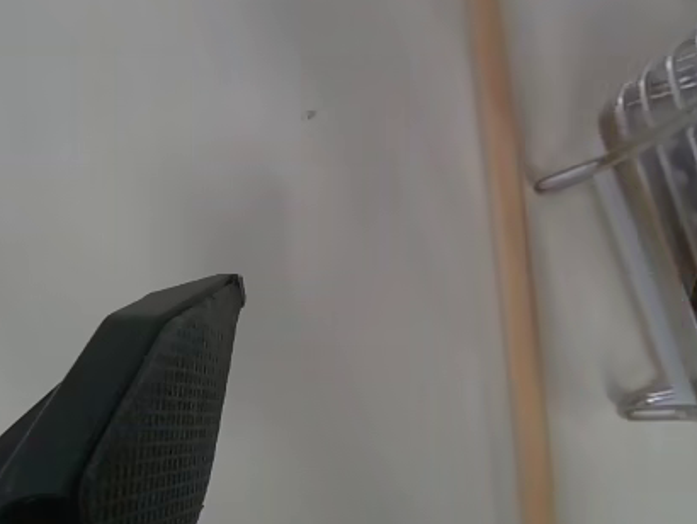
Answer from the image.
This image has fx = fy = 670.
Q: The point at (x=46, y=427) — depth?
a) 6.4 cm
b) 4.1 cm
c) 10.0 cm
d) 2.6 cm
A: a) 6.4 cm
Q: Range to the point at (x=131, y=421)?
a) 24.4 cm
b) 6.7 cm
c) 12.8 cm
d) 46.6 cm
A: b) 6.7 cm
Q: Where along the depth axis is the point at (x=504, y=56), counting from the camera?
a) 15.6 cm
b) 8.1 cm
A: a) 15.6 cm
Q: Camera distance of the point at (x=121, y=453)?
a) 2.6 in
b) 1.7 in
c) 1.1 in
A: a) 2.6 in
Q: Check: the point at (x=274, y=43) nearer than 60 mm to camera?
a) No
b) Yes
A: a) No
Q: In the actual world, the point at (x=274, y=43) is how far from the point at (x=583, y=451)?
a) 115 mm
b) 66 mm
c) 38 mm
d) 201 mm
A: a) 115 mm
